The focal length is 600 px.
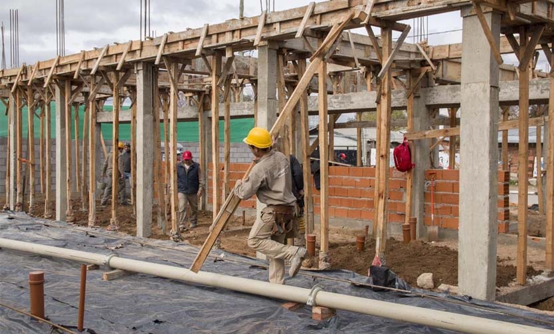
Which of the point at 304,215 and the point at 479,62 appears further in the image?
the point at 304,215

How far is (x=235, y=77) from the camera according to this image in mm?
13898

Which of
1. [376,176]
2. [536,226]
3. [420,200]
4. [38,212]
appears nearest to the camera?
[376,176]

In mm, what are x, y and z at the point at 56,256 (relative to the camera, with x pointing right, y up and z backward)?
(-2765, -1118, -7531)

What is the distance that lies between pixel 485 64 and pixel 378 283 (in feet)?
9.19

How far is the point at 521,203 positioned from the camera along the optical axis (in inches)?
318

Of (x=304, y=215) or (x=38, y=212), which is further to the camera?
(x=38, y=212)

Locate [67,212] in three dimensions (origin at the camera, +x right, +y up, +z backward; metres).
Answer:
(-5.18, -1.13, -14.88)

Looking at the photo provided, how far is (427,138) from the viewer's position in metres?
11.3

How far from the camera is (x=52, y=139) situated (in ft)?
72.4

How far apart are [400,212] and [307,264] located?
12.0ft

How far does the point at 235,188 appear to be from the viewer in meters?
6.20

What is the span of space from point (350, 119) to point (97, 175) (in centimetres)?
1752

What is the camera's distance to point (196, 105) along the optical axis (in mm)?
17812

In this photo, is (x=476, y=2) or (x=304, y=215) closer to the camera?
(x=476, y=2)

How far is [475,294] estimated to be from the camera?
7.14m

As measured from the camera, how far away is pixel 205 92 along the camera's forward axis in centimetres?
1684

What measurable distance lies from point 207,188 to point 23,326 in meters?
12.1

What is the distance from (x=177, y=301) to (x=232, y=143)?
1873 centimetres

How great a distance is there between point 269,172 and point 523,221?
3.85m

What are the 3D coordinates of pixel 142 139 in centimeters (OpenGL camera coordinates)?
(-268, 55, -1199)

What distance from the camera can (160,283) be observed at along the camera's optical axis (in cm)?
693

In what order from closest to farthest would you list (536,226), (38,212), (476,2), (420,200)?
1. (476,2)
2. (420,200)
3. (536,226)
4. (38,212)
